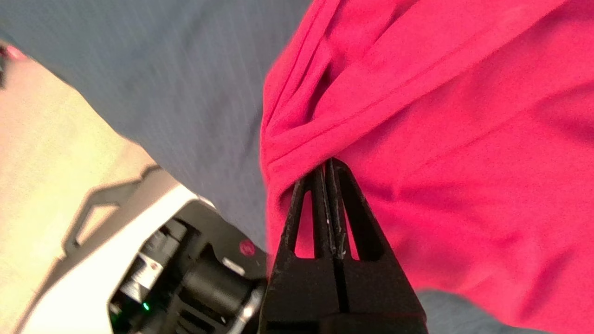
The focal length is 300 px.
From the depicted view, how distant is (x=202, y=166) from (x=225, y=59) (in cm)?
6.0

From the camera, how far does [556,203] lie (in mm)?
134

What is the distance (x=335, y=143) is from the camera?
11.6 centimetres

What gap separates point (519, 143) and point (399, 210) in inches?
2.28

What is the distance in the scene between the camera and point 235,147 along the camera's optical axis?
159 millimetres

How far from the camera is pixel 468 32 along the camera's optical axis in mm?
109

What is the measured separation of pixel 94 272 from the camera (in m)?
0.553

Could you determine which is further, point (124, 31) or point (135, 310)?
point (135, 310)

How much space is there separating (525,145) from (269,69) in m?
0.118

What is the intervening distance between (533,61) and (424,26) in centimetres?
4.7

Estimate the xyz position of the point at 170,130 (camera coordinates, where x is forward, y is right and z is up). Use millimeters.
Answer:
(164, -71, 21)

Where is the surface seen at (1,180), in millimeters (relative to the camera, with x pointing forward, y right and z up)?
(856, -860, -35)

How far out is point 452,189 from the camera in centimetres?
13.7

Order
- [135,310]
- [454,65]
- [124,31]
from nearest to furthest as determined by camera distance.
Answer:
1. [454,65]
2. [124,31]
3. [135,310]

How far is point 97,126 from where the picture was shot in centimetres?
84.4

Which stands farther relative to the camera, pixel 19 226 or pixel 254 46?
pixel 19 226

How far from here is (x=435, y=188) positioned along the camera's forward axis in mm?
138

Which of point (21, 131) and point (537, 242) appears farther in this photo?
point (21, 131)

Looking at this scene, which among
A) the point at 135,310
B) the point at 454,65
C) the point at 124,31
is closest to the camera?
the point at 454,65

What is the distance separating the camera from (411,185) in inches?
5.42

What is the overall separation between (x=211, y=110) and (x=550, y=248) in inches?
7.08

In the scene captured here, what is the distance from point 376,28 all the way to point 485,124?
0.200 ft

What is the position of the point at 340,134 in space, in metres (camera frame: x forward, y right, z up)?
(0.115, 0.016, 0.013)
